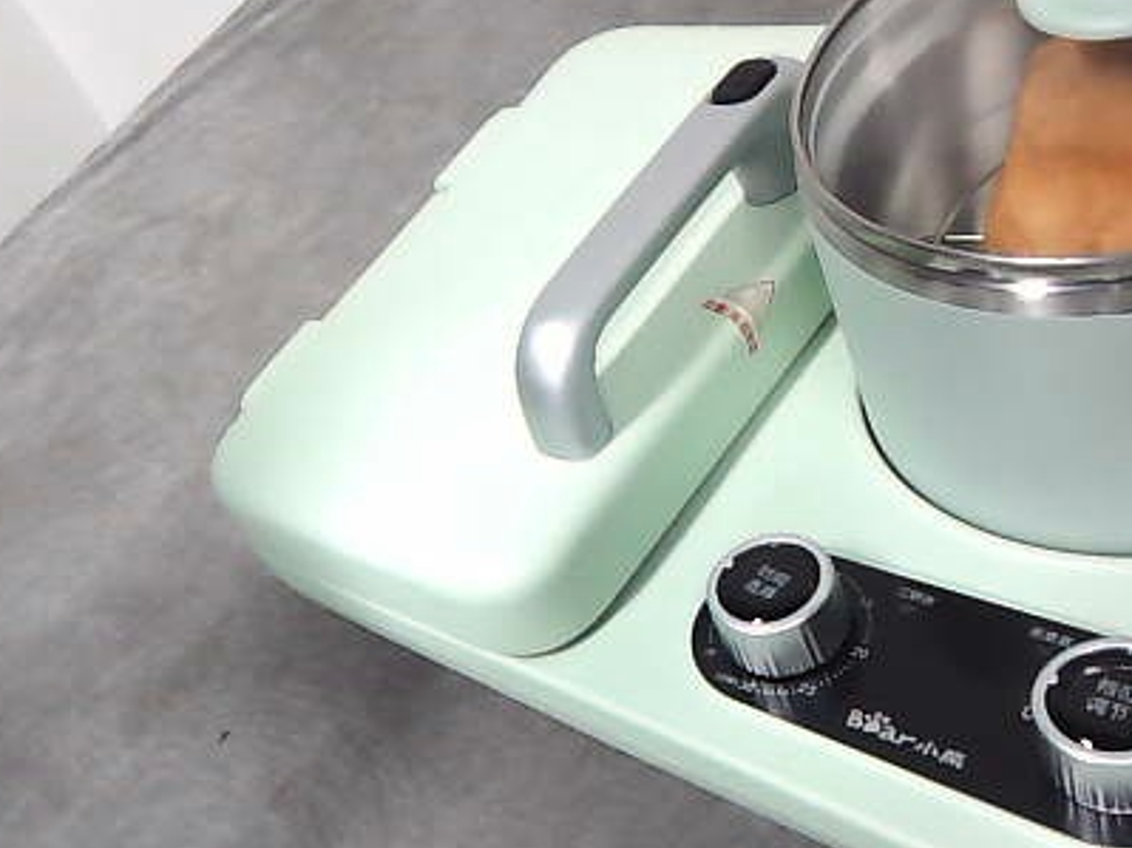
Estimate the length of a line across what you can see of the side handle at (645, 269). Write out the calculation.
Actual size: about 13.0 cm
Edges: (532, 426), (795, 64)
Size in the image = sqrt((795 - 532)^2 + (426 - 64)^2) = 447 px
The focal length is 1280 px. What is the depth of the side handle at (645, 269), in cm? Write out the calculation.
Depth = focal length * actual size / size in the image = 1280 * 13.0 / 447 = 37.2 cm
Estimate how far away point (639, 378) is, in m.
0.368
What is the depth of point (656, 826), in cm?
38.6
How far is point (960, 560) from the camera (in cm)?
33.2
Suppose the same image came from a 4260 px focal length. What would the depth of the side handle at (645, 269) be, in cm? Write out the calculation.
Depth = focal length * actual size / size in the image = 4260 * 13.0 / 447 = 123.9 cm
